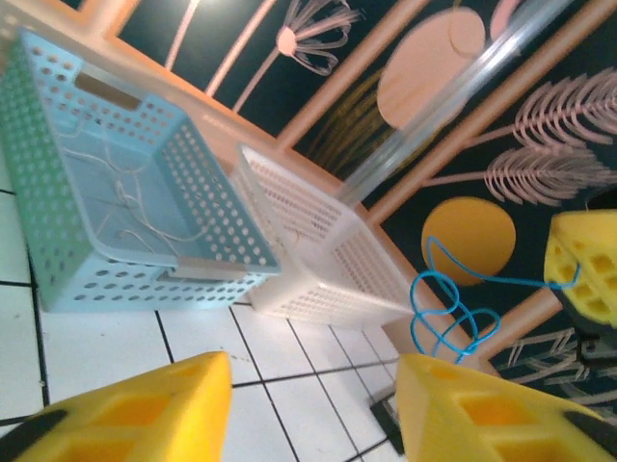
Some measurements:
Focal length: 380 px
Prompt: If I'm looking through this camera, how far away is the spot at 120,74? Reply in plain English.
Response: It's about 489 mm away.

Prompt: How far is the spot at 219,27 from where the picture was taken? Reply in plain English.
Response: The spot at 219,27 sits about 506 mm away.

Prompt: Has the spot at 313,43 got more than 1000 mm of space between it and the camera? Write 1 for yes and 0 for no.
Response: 0

